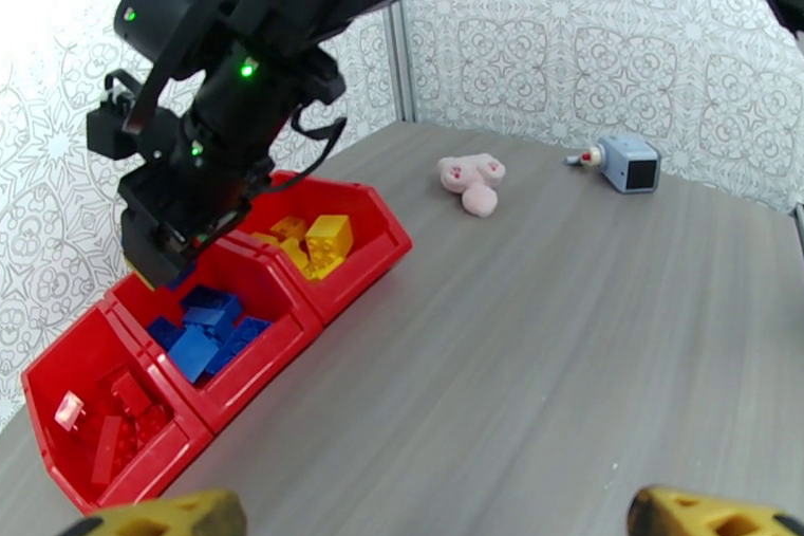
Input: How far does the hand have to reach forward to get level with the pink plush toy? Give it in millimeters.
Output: That'd be 441 mm.
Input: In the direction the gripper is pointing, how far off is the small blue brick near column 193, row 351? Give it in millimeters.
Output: 206 mm or so.
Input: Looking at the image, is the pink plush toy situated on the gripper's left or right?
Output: Right for the pink plush toy.
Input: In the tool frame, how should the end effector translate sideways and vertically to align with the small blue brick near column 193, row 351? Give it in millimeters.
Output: It's 187 mm to the left and 91 mm down in the gripper's frame.
